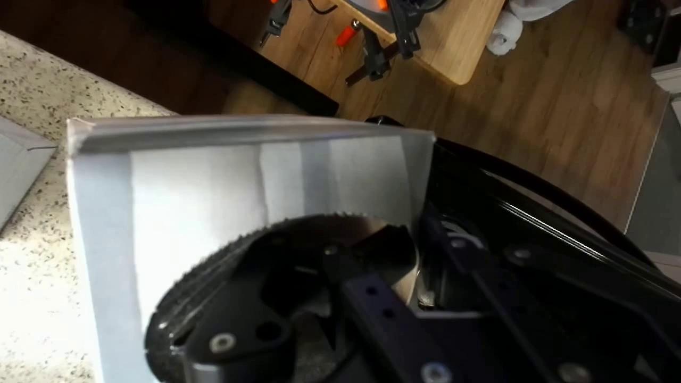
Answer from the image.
The point at 628,89 has a depth from the camera of 6 feet.
Of the point at 512,116 and the point at 647,232, the camera is farther from the point at 647,232.
In this image, the depth of the point at 576,89 is roughly 6 feet.
The camera sees the point at 82,36 at a depth of 4 feet.
Between the point at 343,164 and the point at 338,282, the one that lies farther from the camera is the point at 343,164.
